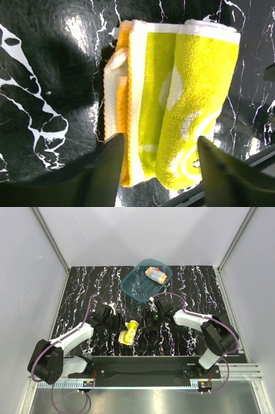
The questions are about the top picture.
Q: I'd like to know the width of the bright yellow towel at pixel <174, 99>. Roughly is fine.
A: 4 inches
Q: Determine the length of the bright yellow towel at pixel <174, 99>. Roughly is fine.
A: 5 inches
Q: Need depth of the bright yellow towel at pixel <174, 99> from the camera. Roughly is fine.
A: 6 inches
